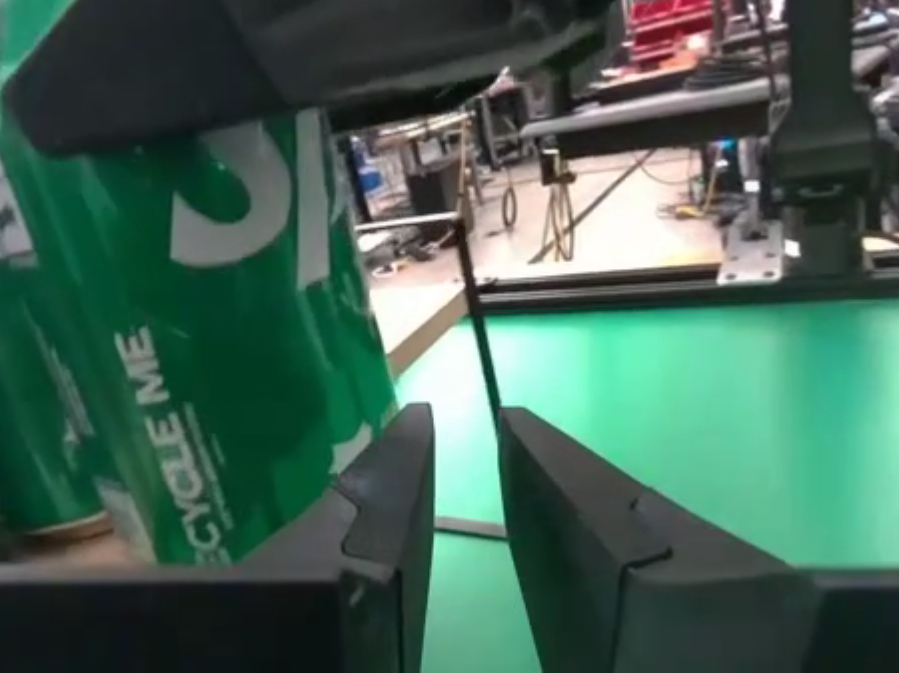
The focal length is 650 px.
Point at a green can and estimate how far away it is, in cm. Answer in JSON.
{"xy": [186, 262], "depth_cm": 10.6}
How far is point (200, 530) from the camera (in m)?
0.12
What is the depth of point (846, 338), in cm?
47.0
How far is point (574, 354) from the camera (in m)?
0.55
